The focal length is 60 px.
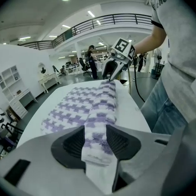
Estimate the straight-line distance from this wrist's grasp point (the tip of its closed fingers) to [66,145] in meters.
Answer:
0.073

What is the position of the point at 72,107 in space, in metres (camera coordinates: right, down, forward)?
(-0.126, 0.048, 0.267)

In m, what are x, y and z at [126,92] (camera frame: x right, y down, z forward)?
(0.163, -0.034, 0.321)

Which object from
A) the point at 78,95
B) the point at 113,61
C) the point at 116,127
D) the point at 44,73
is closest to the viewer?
the point at 116,127

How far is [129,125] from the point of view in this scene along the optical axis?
0.559ft

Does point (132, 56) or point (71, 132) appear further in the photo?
point (132, 56)

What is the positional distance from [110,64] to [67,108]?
31.5 centimetres

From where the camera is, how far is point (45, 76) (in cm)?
345.5

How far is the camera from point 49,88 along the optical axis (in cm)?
366.8

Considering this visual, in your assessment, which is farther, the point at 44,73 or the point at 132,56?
the point at 44,73

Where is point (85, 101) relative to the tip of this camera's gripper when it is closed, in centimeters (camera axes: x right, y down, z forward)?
(-6.6, -3.3, 17.8)

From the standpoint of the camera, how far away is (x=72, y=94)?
1.218 ft

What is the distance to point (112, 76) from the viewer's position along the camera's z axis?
25.2 cm

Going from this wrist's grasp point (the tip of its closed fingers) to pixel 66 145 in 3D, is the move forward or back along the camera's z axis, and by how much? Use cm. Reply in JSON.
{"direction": "back", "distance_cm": 6.2}

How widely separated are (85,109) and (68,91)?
0.249 meters

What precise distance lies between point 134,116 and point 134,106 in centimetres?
5.3

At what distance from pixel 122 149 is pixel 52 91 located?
439.2 centimetres

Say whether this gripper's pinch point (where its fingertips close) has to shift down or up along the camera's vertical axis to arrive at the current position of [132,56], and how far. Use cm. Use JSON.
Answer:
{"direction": "up", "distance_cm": 22.5}

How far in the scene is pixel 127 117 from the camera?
7.67 inches

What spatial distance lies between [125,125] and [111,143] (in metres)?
0.122

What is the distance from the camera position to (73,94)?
1.202 feet

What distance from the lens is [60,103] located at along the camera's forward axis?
30.8 cm

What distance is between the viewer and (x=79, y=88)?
1.369 feet

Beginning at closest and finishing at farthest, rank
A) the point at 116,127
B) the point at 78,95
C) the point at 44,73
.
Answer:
the point at 116,127 < the point at 78,95 < the point at 44,73

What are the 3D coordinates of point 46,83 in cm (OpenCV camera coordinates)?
(-382.6, -108.0, 340.1)

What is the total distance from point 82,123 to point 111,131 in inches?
5.84

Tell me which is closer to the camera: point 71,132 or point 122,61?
point 71,132
